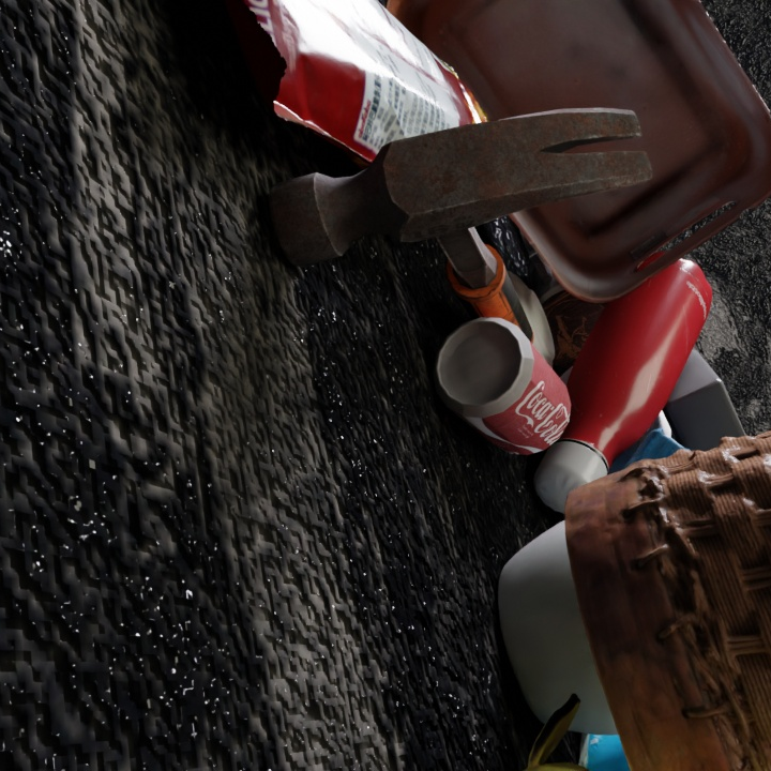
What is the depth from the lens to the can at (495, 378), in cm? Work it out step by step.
Edge pixels: (454, 331), (550, 446)
Real size across the view: about 8.1 cm
Size in pixels = sqrt((550 - 454)^2 + (446 - 331)^2) = 150 px
Focal length: about 980 px
Distance from the camera = focal length * real size / size in pixels = 980 * 8.1 / 150 = 52.9 cm
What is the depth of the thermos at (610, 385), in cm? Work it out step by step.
Edge pixels: (686, 258), (553, 510)
Real size across the view: about 20.5 cm
Size in pixels = sqrt((686 - 553)^2 + (510 - 258)^2) = 285 px
Distance from the camera = focal length * real size / size in pixels = 980 * 20.5 / 285 = 70.5 cm
